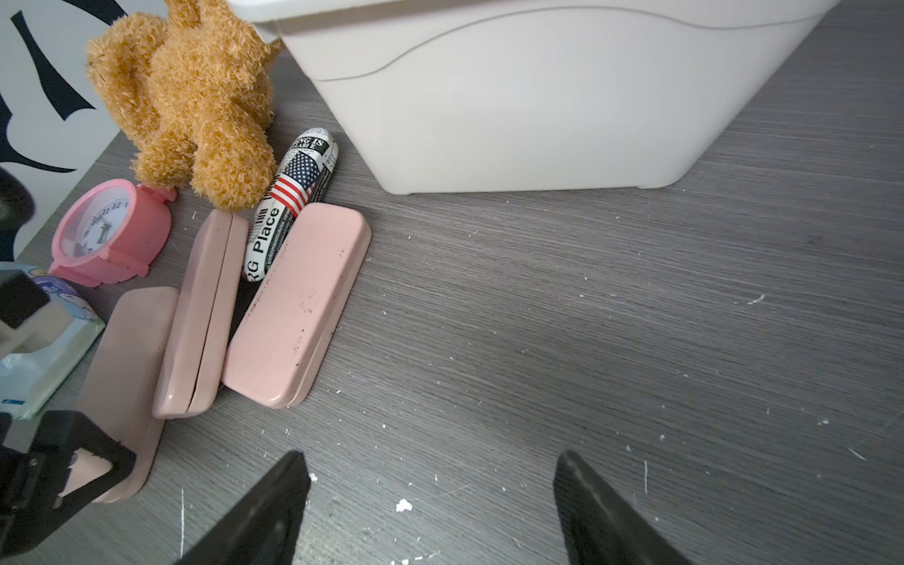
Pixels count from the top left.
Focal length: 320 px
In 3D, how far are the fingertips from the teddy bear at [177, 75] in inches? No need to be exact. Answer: About 17 inches from the teddy bear.
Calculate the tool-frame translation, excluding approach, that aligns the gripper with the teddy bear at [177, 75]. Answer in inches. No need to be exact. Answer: It's 11 inches to the left and 5 inches up in the gripper's frame.
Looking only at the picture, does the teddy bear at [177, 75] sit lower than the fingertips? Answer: No.
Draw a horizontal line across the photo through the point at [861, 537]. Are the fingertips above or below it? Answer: The fingertips appear above the point at [861, 537] in the photo.
